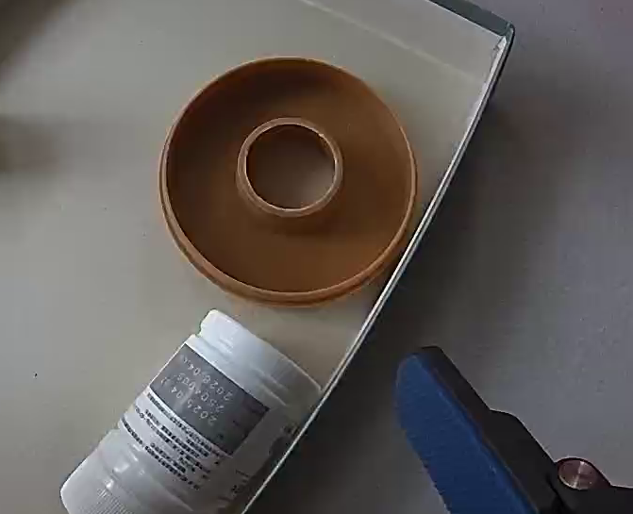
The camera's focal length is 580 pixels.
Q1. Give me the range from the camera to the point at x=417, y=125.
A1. 20.6 centimetres

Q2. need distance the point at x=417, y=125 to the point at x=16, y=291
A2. 15.3 centimetres

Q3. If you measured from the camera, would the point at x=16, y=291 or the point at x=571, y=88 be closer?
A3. the point at x=16, y=291

